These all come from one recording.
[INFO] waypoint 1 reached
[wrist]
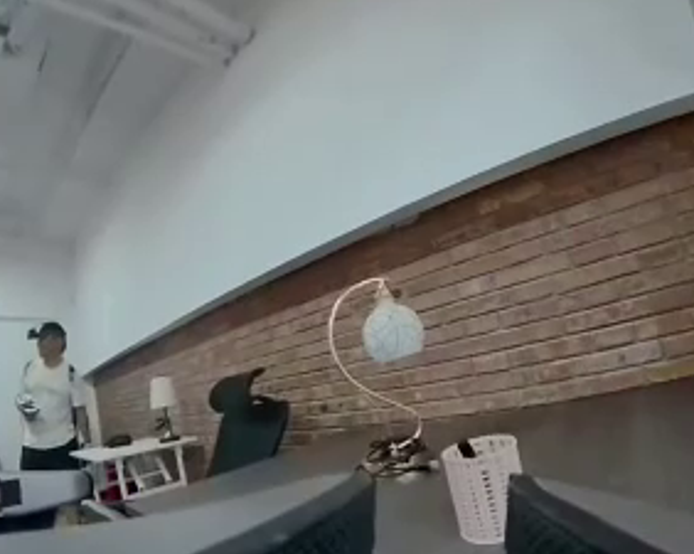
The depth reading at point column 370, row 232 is 1316 millimetres.
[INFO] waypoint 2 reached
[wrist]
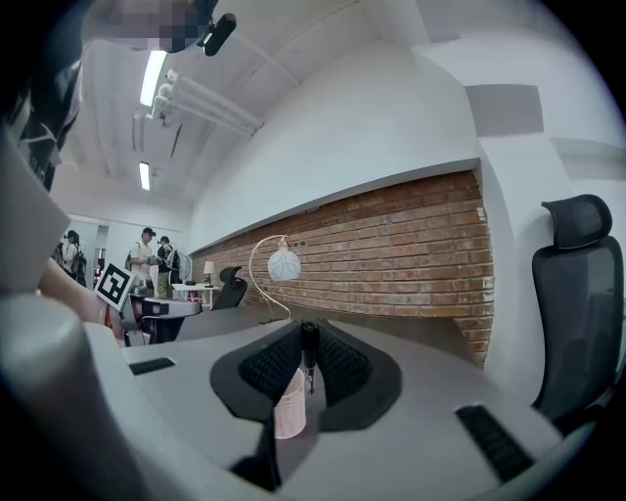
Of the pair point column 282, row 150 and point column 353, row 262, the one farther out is point column 282, row 150.
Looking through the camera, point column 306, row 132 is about 1003 millimetres away.
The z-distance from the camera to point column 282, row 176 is 1107 millimetres.
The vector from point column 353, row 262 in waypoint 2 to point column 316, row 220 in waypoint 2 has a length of 399 millimetres.
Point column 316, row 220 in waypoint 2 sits 1023 millimetres from the camera.
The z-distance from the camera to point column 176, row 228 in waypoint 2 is 3525 millimetres.
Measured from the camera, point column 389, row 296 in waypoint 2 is 681 millimetres away.
